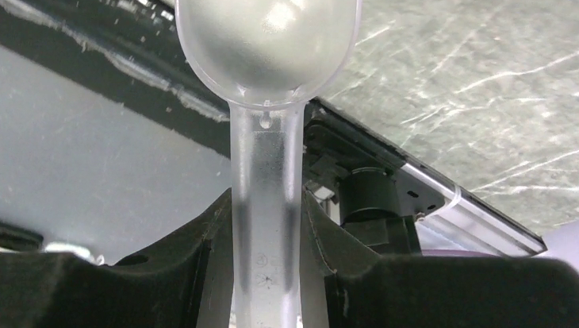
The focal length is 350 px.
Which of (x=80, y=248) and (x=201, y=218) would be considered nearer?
(x=201, y=218)

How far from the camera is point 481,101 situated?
0.32 meters

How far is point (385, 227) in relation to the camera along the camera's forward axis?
289mm

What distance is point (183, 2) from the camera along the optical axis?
0.341 feet

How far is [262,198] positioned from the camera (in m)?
0.12

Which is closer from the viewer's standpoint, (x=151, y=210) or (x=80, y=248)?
(x=151, y=210)

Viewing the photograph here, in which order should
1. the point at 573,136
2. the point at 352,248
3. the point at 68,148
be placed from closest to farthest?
the point at 352,248 → the point at 573,136 → the point at 68,148

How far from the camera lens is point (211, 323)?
8.4 cm

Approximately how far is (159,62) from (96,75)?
65mm

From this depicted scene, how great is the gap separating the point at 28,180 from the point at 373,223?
43.7 cm

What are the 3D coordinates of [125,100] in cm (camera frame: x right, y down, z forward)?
(-16.3, -6.3, 33.4)

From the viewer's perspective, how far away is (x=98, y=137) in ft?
1.23

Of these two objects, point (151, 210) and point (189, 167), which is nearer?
point (189, 167)

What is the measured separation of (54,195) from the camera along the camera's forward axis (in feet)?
1.50

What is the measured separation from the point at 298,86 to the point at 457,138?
0.29m

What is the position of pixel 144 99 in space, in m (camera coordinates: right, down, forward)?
(-0.142, -0.063, 0.332)

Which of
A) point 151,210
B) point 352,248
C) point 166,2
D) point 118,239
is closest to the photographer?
point 352,248

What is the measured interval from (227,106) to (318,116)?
90mm

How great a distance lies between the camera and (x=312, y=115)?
0.34m

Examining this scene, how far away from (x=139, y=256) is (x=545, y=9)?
12.64 inches

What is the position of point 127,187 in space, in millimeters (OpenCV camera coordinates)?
(-207, 29, 434)

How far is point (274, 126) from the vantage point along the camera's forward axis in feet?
0.39

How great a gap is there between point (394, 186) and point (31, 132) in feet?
1.33
